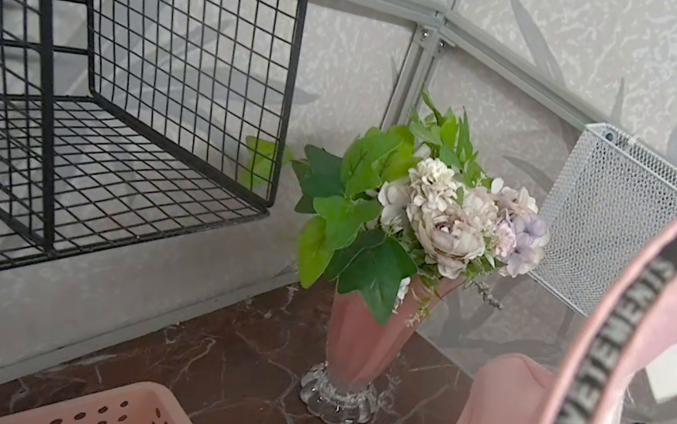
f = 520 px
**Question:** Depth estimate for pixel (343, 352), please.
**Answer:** Close to 22.5 inches.

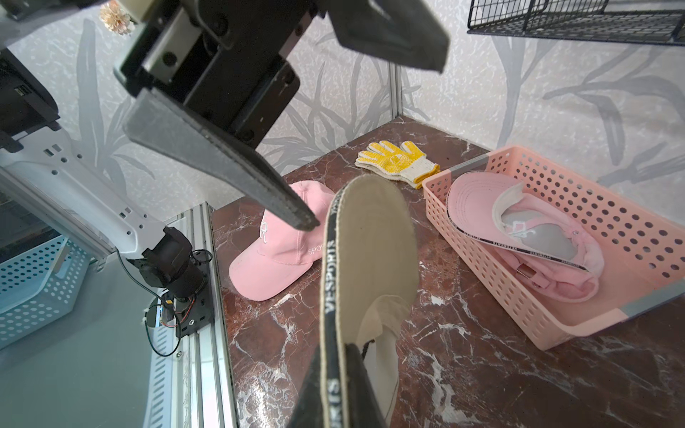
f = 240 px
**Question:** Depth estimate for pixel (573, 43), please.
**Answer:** Close to 16.4 inches.

